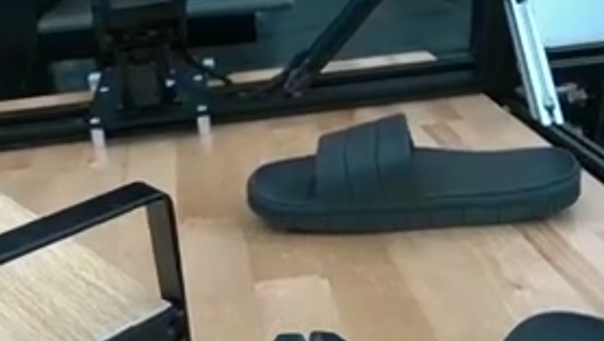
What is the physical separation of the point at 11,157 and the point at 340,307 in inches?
16.67

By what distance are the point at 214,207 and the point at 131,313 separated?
389 mm

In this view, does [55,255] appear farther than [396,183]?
No

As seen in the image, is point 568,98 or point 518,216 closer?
point 518,216

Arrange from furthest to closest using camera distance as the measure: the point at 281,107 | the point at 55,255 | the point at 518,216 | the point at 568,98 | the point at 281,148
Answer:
the point at 568,98
the point at 281,107
the point at 281,148
the point at 518,216
the point at 55,255

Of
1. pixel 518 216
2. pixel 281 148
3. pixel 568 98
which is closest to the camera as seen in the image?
pixel 518 216

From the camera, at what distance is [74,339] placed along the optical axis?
16.7 centimetres

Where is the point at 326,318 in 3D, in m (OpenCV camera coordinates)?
(0.014, 0.089, 0.417)

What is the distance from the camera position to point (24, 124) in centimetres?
73.2

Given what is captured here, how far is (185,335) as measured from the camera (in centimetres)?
18.2

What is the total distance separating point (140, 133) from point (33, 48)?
1.318 feet

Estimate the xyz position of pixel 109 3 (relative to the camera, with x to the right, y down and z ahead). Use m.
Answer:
(-0.179, -0.154, 0.657)

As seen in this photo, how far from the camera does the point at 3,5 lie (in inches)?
38.97

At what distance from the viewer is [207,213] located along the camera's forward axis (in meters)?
0.553

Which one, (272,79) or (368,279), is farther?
(272,79)

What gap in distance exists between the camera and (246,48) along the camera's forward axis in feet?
3.332

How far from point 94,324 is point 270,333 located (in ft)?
0.796

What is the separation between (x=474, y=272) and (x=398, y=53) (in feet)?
1.459

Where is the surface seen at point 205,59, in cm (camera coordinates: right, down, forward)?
(-13.7, -15.2, 98.8)

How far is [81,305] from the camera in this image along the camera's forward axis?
18.0cm

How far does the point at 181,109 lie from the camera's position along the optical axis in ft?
2.391

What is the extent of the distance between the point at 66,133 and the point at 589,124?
56.8cm

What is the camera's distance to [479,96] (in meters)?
0.773
